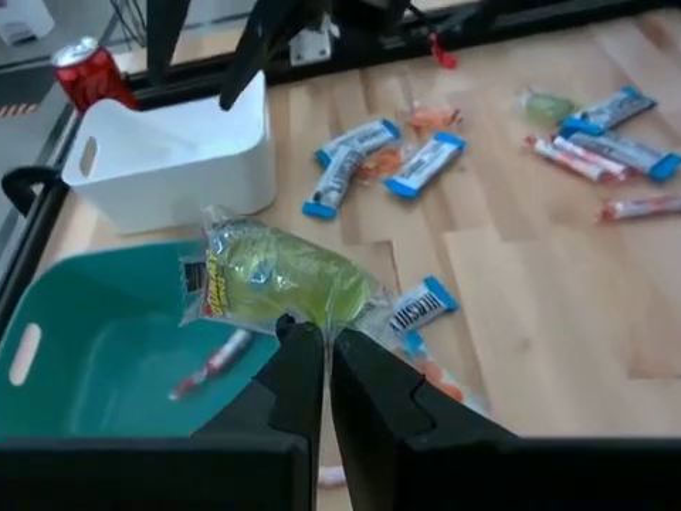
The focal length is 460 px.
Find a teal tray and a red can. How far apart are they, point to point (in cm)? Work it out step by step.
Teal tray: at (117, 354), depth: about 38.2 cm
Red can: at (88, 75), depth: about 48.5 cm
Gap across the image: about 28.2 cm
Depth gap = 48.5 - 38.2 = 10.3 cm
Distance = sqrt(gap across the image^2 + depth gap^2) = sqrt(28.2^2 + 10.3^2) = 30.0 cm
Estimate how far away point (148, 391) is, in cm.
35.6
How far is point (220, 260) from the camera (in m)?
0.115
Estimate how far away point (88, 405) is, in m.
0.358
